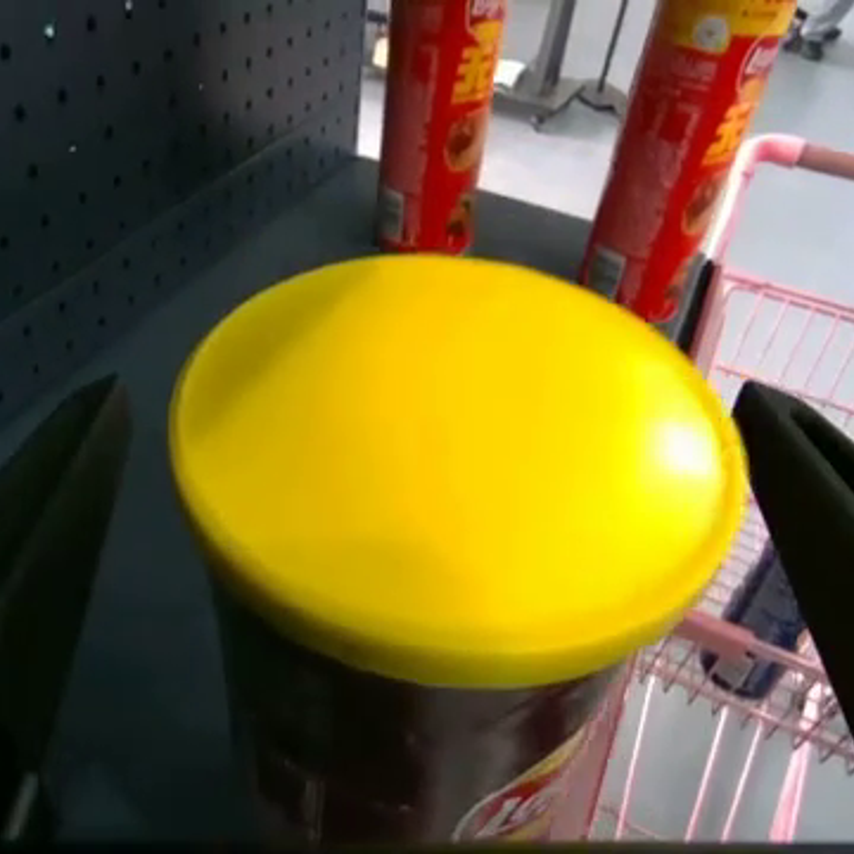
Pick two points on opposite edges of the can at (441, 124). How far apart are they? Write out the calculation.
Physical span ≈ 5.9 cm
Edges: (385, 121), (484, 128)
Span in pixels = √((484 − 385)² + (128 − 121)²) = 99 px
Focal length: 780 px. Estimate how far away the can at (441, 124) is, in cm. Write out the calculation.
Depth = focal length × physical span / span in pixels = 780 × 5.9 / 99 = 46.5 cm
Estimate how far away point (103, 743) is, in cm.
26.7
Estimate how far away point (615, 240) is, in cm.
45.5
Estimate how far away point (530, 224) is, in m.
0.58
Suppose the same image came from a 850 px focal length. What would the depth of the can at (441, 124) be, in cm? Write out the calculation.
Depth = focal length × physical span / span in pixels = 850 × 5.9 / 99 = 50.7 cm
